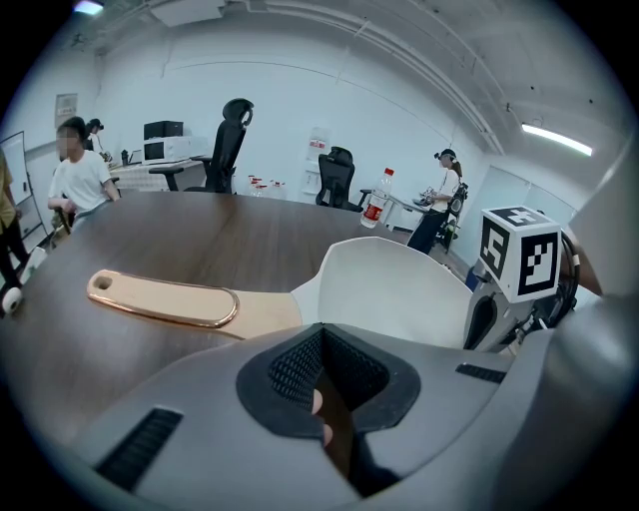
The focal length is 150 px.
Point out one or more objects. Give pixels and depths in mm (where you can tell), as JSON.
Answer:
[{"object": "pan", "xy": [399, 290], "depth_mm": 283}, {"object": "handle", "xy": [165, 298]}]

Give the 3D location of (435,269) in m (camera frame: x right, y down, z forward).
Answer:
(0.235, 0.037, 0.266)

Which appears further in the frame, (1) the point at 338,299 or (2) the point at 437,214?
(2) the point at 437,214

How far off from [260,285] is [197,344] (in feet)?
0.422

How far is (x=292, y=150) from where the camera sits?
1900 mm

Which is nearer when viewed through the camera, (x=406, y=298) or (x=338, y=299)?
(x=338, y=299)

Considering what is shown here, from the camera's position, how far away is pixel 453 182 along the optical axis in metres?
1.424

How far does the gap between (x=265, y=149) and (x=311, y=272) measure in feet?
7.438

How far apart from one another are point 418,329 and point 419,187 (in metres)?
3.271

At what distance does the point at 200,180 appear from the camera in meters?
1.584

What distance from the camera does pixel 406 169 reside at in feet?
7.737

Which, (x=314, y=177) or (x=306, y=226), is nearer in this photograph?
(x=306, y=226)

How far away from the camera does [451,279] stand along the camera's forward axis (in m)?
0.245

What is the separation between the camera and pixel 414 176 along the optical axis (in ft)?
8.038

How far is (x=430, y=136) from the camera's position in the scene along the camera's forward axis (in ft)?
6.919

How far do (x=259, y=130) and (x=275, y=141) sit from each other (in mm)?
280

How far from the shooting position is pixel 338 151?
1458 mm

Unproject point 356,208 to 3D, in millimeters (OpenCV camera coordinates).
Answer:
(470, -586, 1937)
